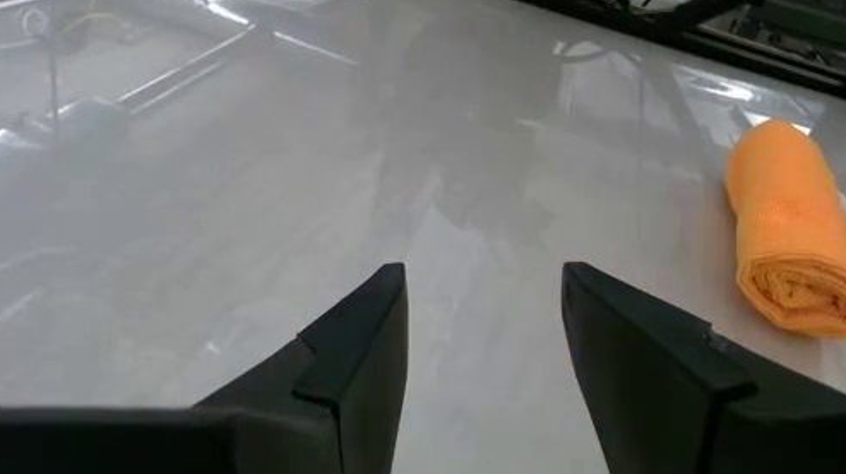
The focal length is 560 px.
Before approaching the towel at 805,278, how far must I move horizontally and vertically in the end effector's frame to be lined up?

15.8 cm right, then 6.3 cm down

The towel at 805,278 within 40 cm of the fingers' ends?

yes

